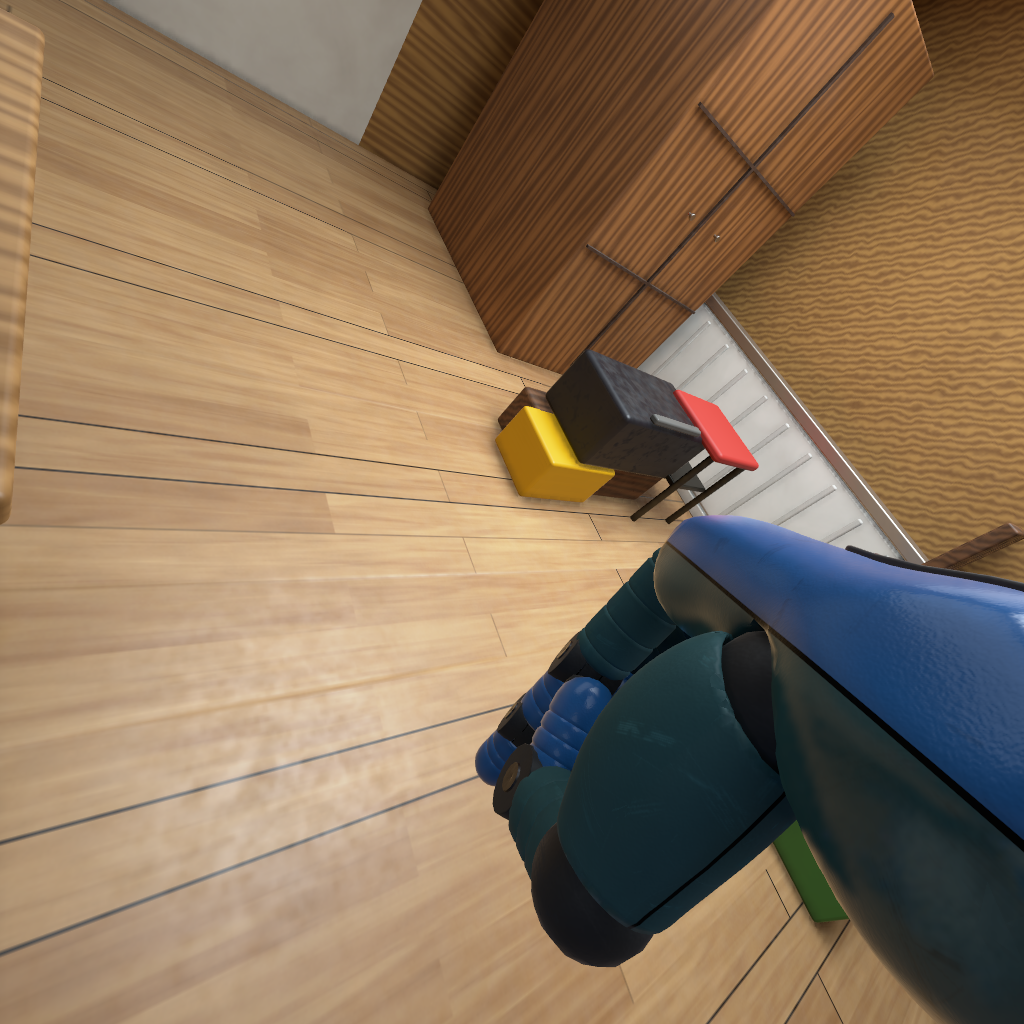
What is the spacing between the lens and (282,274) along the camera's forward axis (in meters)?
2.001

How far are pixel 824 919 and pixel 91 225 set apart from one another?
310.6 centimetres

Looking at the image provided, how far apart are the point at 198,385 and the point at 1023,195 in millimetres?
3268

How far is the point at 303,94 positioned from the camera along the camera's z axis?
2890mm

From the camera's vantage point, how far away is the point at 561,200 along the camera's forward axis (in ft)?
8.010

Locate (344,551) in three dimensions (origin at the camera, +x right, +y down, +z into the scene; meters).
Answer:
(-0.457, 0.108, 1.454)

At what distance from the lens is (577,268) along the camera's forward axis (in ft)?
8.007

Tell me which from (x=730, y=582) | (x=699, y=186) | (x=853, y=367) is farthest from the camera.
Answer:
(x=853, y=367)

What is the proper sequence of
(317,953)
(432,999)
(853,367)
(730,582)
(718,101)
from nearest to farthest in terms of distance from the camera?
1. (730,582)
2. (317,953)
3. (432,999)
4. (718,101)
5. (853,367)

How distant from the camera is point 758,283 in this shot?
3037mm

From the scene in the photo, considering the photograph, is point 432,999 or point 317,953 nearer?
point 317,953

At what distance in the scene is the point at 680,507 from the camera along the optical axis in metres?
3.005

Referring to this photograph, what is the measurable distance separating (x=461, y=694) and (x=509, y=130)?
9.118 feet

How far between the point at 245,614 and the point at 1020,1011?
52.41 inches

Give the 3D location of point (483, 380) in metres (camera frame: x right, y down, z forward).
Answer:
(-0.132, -0.609, 2.469)

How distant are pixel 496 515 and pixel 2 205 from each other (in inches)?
59.96

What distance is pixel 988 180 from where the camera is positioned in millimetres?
2329

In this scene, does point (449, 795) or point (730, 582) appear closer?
point (730, 582)

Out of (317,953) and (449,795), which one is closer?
(317,953)

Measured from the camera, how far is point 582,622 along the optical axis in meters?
1.897

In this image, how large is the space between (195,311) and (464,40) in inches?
97.97

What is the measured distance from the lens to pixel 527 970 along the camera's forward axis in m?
1.126

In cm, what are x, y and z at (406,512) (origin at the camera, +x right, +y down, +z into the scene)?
(-33.3, 0.2, 168.2)
